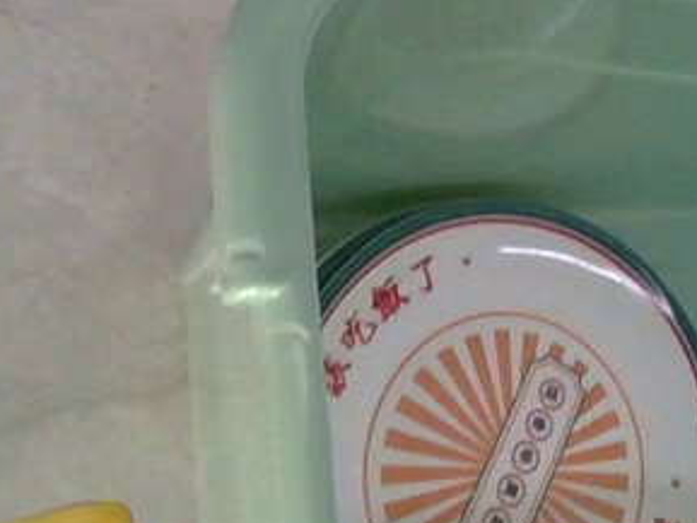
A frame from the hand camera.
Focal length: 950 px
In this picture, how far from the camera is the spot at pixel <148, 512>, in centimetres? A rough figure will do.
33

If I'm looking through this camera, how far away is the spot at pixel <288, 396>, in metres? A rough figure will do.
0.16

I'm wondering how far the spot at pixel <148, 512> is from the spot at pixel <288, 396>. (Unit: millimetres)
192

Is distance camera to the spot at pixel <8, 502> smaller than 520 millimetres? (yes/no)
Yes

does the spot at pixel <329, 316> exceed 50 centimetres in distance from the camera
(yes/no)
No

